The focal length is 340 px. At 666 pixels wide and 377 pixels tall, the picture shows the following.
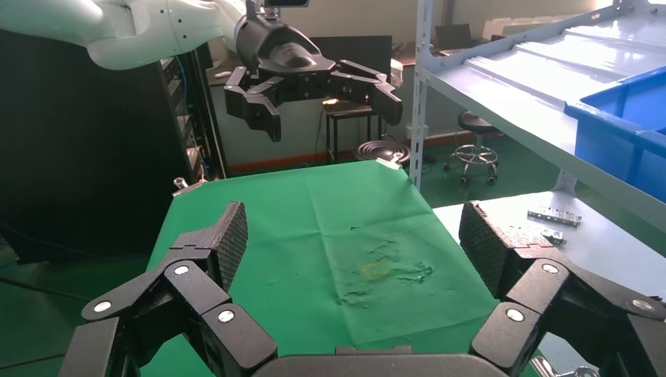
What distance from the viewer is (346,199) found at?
78.9 centimetres

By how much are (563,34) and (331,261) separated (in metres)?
0.66

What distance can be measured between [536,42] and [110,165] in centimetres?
163.7

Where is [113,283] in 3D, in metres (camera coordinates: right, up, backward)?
(-1.090, -0.447, -1.670)

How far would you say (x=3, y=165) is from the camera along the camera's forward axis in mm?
1403

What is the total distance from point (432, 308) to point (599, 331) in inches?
18.87

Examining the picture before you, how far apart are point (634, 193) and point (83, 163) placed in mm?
1803

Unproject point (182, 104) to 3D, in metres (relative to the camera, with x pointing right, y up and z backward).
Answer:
(-0.818, 0.469, -1.827)

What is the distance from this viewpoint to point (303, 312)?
1.757ft

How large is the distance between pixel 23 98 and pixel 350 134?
72.90 inches

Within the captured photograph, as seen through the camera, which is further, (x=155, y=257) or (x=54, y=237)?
(x=54, y=237)

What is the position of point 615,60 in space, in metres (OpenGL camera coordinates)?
(0.453, 0.213, -0.549)

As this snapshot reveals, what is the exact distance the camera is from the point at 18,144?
137.9cm

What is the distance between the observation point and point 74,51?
4.162 feet

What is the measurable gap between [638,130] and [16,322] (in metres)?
2.16

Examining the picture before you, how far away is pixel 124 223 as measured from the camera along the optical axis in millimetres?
1658

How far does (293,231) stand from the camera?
69.9cm

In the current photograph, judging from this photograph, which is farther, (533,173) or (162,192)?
(533,173)

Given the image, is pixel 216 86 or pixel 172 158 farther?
pixel 216 86

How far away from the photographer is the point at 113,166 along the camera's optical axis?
4.961 ft

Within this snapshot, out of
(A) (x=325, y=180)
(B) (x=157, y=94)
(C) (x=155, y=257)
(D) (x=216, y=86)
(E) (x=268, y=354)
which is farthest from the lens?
(D) (x=216, y=86)

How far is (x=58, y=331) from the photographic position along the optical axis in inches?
57.52

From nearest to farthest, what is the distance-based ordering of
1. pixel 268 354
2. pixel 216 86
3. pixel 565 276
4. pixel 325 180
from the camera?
1. pixel 268 354
2. pixel 565 276
3. pixel 325 180
4. pixel 216 86
